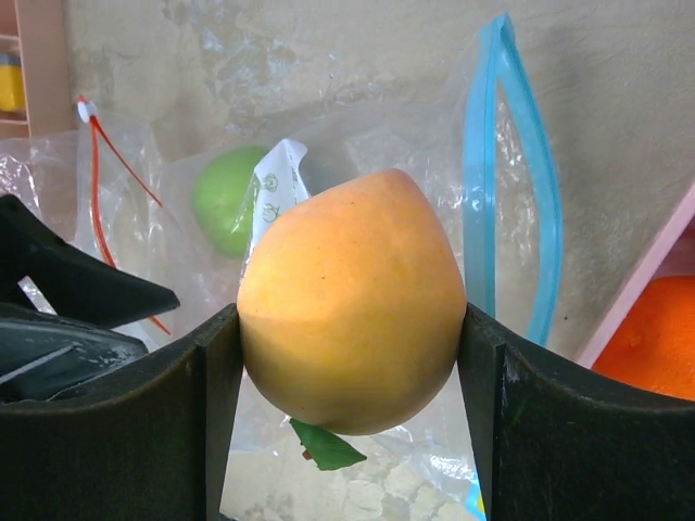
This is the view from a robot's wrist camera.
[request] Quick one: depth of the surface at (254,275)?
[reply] Measured from the camera, the surface at (254,275) is 0.127 m away.
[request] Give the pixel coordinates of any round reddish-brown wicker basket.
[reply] I can't spot any round reddish-brown wicker basket.
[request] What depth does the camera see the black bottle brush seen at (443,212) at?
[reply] I don't see the black bottle brush anywhere in the frame.
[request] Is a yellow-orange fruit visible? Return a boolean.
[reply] true
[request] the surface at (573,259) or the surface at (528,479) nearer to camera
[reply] When the surface at (573,259) and the surface at (528,479) are compared by distance to the camera, the closer is the surface at (528,479).
